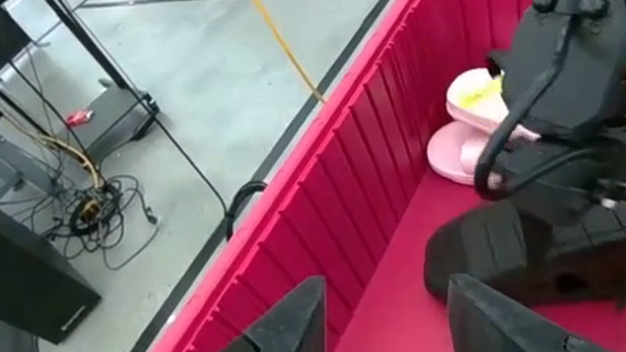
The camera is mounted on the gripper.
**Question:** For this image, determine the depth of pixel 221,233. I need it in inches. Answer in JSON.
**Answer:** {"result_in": 77.2}

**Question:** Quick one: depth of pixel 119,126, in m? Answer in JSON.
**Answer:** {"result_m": 2.737}

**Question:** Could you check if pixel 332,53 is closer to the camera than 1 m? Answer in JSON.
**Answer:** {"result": false}

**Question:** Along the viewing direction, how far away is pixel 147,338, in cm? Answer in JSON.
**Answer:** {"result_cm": 173.3}

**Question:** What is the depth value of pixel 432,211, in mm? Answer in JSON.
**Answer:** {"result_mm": 553}

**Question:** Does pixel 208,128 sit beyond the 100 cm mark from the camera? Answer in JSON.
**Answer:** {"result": true}

